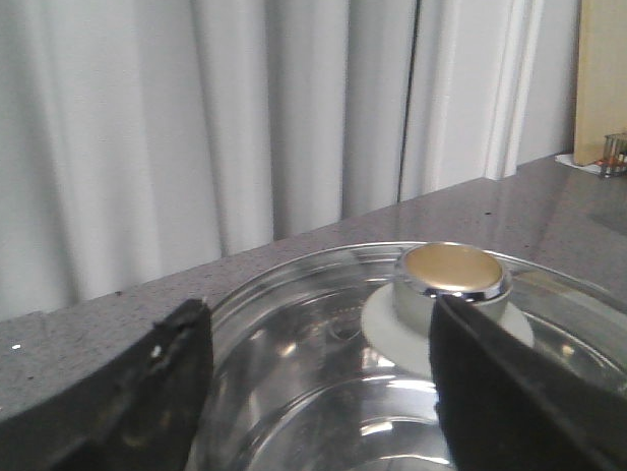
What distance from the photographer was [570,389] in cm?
7.5

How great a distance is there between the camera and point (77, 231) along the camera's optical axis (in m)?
0.535

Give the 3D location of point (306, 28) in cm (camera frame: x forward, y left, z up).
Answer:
(60.8, 0.9, 25.4)

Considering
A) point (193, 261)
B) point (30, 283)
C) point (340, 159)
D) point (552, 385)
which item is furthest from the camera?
point (340, 159)

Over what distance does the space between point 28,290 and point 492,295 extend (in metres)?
0.490

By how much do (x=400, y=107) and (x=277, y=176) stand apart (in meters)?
0.212

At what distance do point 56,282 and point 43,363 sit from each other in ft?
0.412

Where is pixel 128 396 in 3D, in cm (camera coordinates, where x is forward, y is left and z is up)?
(7.1, 2.5, -2.2)

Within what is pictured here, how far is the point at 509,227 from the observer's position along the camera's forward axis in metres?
0.685

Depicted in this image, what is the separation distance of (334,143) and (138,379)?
0.618 meters

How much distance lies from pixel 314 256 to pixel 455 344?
0.786ft

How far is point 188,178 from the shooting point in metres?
0.558

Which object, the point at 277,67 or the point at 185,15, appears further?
the point at 277,67

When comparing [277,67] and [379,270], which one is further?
[277,67]

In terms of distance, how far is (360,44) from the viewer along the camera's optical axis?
0.671 metres

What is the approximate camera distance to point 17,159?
1.570 feet

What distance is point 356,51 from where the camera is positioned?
67.3 centimetres

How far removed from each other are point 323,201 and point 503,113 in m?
0.355

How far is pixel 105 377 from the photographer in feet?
0.249

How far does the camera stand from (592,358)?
0.278 meters

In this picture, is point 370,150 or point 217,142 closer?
point 217,142

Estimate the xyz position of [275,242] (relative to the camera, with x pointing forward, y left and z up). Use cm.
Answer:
(63.3, 4.8, -0.9)

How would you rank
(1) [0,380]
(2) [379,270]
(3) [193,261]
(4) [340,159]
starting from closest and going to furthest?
(2) [379,270]
(1) [0,380]
(3) [193,261]
(4) [340,159]
